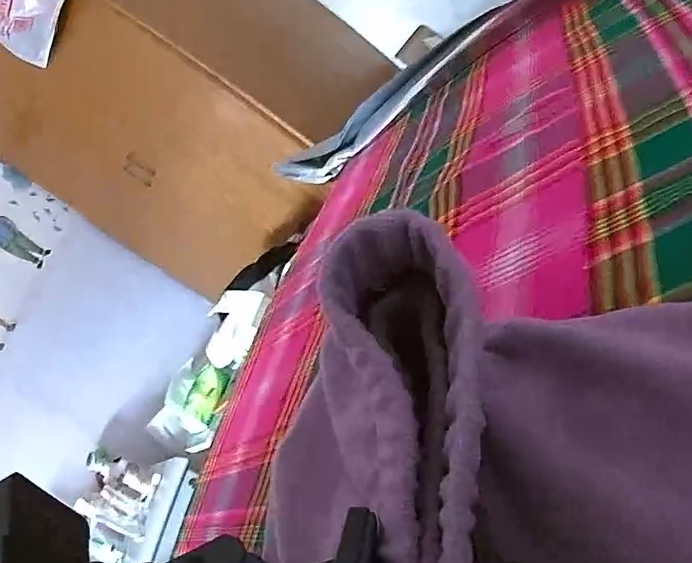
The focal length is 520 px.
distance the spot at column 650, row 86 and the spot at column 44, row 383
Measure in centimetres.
158.2 centimetres
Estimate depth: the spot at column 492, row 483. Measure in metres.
0.146 metres
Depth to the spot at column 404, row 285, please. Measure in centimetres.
13.7 centimetres
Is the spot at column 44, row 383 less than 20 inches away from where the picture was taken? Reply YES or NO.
NO
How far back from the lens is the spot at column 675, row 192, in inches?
7.3 inches
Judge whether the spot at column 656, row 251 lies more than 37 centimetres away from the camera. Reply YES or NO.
NO
